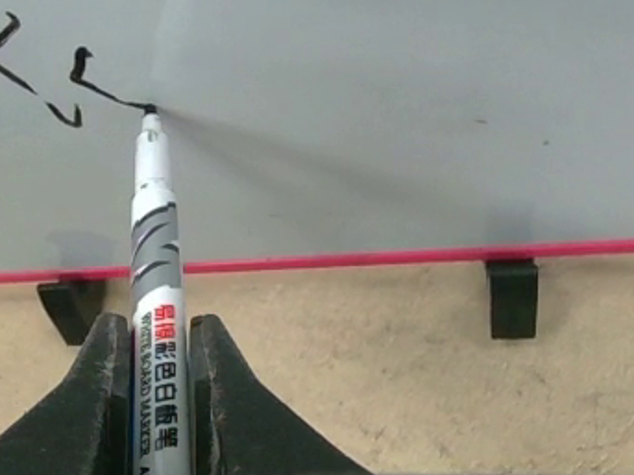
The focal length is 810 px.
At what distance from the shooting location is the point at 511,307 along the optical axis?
0.252 meters

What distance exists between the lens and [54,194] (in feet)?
0.764

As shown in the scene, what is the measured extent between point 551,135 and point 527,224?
4.0 cm

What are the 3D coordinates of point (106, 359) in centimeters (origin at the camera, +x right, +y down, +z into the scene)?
(-3.1, 1.8, 11.3)

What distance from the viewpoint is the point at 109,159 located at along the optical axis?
21.5 cm

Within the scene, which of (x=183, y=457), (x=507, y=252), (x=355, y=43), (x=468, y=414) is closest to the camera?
(x=183, y=457)

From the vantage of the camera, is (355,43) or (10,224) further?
(10,224)

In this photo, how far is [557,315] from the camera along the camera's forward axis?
0.269 m

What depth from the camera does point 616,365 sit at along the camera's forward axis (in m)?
0.263

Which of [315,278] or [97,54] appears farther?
[315,278]

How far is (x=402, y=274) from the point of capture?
0.280m

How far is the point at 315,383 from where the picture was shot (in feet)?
0.923

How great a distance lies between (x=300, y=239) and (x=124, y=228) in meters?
0.056

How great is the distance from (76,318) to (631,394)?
182mm

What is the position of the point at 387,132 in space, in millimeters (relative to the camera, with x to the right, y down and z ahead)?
(16, -25, 197)

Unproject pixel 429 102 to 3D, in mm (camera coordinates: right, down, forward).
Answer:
(24, -30, 187)

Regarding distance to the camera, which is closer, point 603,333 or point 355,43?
point 355,43

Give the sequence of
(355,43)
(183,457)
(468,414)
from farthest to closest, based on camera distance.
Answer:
(468,414) > (355,43) > (183,457)

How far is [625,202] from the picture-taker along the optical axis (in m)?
0.220

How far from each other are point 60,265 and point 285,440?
0.207 metres

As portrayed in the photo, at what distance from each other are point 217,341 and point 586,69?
100 mm

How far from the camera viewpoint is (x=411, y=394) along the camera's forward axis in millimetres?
274

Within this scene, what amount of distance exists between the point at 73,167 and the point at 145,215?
6.7cm
